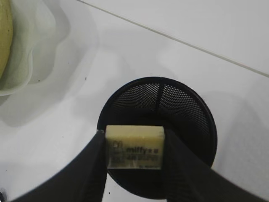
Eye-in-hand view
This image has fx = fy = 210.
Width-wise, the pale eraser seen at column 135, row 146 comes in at 2.9 centimetres.
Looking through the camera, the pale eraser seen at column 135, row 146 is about 10.6 centimetres away.
